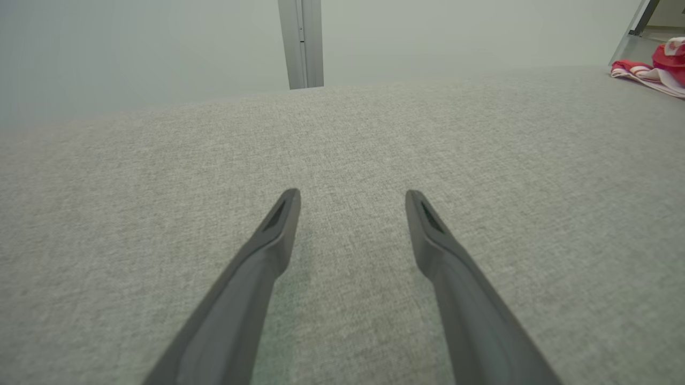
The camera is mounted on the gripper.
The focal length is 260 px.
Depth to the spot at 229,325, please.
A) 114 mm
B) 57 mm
B) 57 mm
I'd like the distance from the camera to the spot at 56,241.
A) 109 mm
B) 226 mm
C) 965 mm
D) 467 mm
A) 109 mm
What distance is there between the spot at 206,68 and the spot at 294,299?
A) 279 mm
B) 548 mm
B) 548 mm
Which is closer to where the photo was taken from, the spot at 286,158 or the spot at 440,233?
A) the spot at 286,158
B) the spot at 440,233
B) the spot at 440,233
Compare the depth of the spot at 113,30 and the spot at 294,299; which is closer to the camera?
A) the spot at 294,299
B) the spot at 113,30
A) the spot at 294,299
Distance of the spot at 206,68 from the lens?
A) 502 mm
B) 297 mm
A) 502 mm
